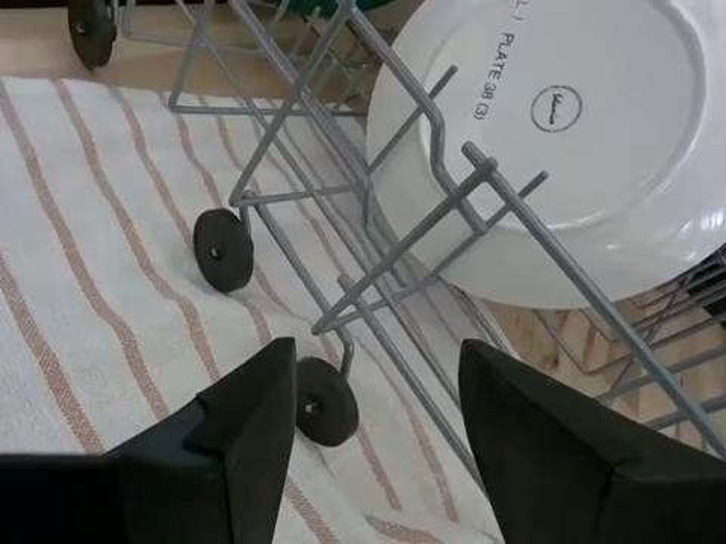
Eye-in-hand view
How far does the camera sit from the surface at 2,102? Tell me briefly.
23.3 centimetres from the camera.
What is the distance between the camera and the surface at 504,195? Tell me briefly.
About 15.8 centimetres.
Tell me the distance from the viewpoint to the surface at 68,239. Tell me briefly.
About 21.2 centimetres.
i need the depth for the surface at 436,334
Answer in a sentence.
The surface at 436,334 sits about 32.5 centimetres away.
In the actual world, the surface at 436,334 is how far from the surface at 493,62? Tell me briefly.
About 16.6 centimetres.
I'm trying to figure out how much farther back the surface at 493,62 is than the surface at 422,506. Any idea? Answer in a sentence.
The surface at 493,62 sits 4.2 centimetres further back.
